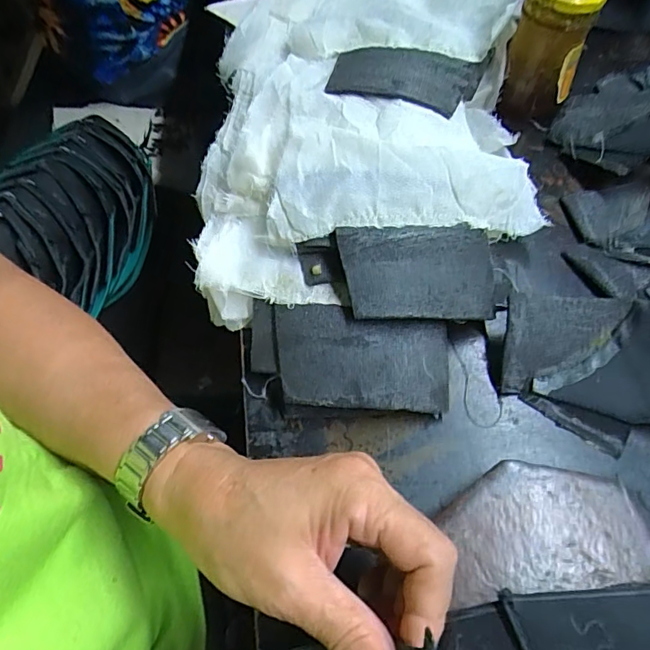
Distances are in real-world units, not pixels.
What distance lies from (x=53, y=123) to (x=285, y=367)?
70.3 centimetres

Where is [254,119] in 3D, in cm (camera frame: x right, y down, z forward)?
(-5.8, -17.0, 40.6)

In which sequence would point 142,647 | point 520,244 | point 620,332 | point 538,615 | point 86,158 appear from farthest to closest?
point 86,158, point 520,244, point 620,332, point 142,647, point 538,615

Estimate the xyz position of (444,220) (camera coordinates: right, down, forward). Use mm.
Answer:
(80, -70, 328)

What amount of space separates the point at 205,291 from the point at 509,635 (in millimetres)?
252

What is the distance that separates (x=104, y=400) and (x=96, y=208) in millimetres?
381

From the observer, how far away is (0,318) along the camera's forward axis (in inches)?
10.68

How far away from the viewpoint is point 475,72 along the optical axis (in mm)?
410

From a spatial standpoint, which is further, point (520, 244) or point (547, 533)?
point (520, 244)

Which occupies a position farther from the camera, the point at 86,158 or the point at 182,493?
the point at 86,158

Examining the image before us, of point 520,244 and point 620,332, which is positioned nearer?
point 620,332

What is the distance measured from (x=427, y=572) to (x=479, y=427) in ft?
0.464

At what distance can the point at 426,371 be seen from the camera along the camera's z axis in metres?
0.307

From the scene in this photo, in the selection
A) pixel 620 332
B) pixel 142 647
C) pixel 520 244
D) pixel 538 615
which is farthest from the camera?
pixel 520 244

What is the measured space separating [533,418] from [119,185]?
53.9cm

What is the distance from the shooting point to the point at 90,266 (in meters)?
0.546

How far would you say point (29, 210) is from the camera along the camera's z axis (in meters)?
0.513

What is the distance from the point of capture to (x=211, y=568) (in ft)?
0.645

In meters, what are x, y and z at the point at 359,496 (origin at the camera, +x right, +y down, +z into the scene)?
(0.013, 0.066, 0.190)

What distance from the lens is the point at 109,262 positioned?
0.565 m

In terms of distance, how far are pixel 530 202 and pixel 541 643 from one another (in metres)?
0.285

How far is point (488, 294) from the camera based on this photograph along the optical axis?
0.331 metres

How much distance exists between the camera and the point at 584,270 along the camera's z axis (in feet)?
1.167
